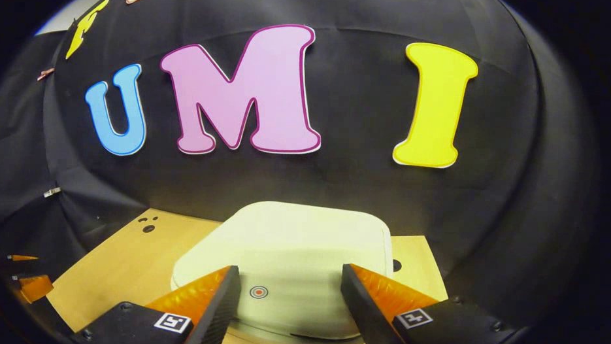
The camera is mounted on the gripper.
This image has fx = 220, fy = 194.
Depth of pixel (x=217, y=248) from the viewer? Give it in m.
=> approximately 0.192 metres
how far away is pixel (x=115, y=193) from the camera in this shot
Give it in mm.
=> approximately 615 millimetres
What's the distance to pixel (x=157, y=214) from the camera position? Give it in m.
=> approximately 0.692 metres
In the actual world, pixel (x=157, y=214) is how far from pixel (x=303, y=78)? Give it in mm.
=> approximately 803 millimetres
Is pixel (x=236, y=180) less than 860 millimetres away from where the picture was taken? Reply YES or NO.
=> YES
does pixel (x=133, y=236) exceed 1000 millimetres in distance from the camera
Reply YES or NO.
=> NO
